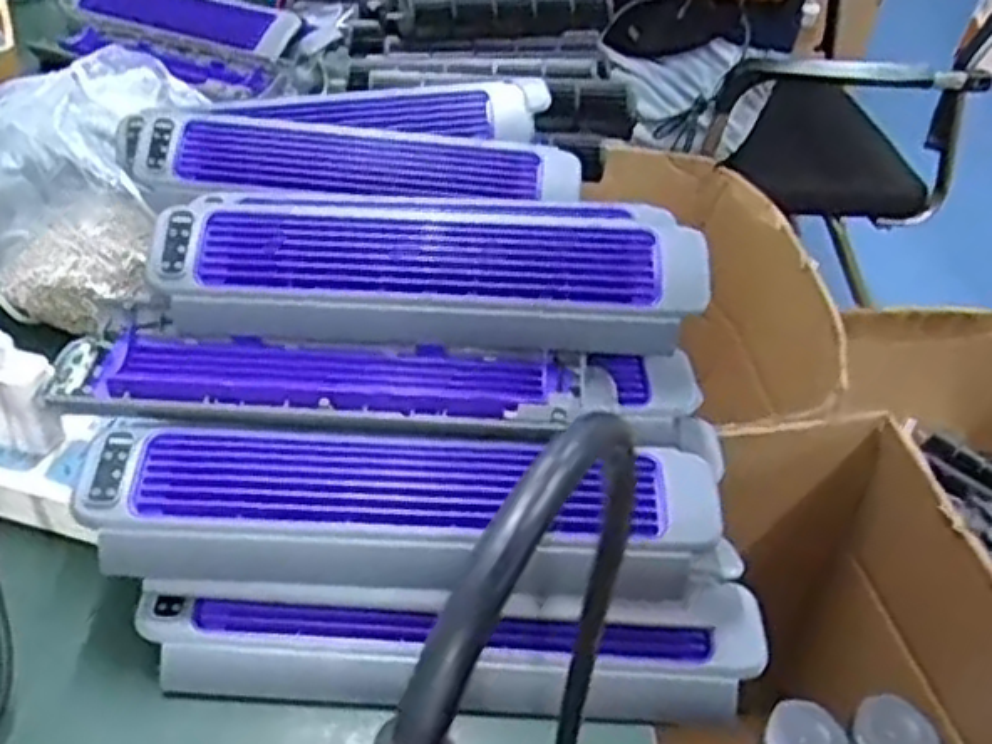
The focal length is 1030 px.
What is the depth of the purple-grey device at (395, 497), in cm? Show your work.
Edges: (74, 497), (723, 526)
True size ≈ 31.3 cm
Apparent size = sqrt((723 - 74)^2 + (526 - 497)^2) = 650 px
Depth = focal length * true size / apparent size = 1030 * 31.3 / 650 = 49.6 cm
